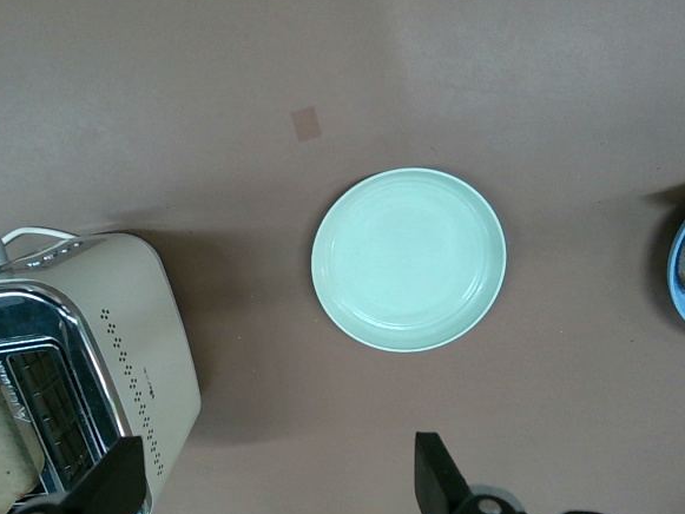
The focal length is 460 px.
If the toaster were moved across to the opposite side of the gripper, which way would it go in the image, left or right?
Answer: Right.
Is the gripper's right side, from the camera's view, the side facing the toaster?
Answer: No.
